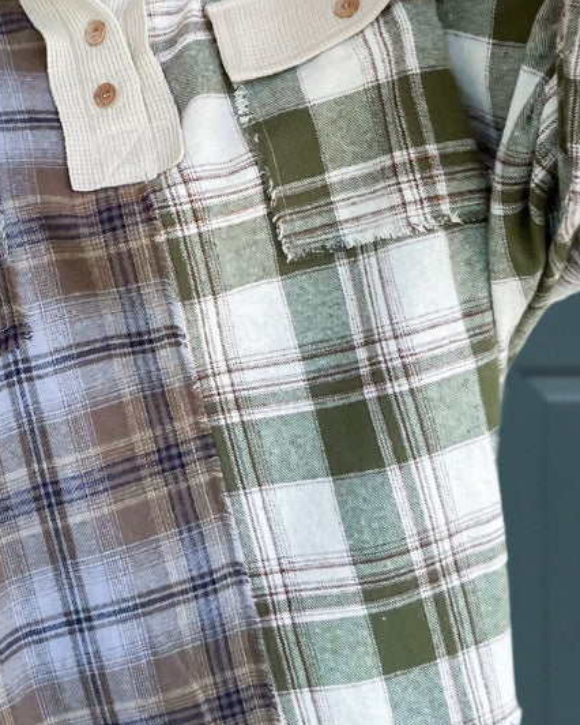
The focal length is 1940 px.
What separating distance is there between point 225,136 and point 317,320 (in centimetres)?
14

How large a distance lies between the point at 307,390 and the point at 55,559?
0.67ft

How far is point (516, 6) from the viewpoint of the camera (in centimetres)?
130

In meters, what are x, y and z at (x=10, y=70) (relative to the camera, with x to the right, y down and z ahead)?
(-0.19, -0.20, 1.35)

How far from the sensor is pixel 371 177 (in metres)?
1.31

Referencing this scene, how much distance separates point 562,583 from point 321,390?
1997mm

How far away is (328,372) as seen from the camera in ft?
4.30

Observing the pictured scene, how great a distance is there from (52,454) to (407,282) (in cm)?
26

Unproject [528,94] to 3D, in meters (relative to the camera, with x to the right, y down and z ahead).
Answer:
(0.15, -0.17, 1.25)

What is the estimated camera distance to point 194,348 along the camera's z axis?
130 centimetres

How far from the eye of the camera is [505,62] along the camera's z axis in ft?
4.27

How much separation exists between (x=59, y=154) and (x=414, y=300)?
0.26 metres

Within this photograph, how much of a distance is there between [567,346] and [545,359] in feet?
0.13

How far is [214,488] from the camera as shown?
130cm

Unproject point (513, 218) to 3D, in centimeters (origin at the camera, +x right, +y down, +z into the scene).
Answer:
(15, -9, 133)

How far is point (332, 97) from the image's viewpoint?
51.9 inches

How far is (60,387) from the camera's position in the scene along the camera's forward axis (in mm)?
1302

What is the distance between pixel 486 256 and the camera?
1.35 meters
